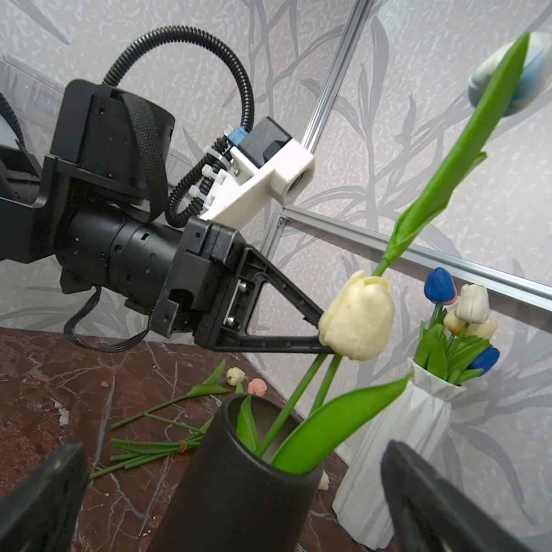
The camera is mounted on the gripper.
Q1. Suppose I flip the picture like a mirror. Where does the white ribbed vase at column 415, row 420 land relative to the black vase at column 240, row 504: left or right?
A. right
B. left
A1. B. left

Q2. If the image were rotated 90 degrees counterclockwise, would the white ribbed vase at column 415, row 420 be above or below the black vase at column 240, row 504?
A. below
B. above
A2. B. above

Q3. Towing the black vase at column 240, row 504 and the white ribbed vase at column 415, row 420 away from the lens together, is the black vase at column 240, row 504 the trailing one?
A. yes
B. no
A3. A. yes

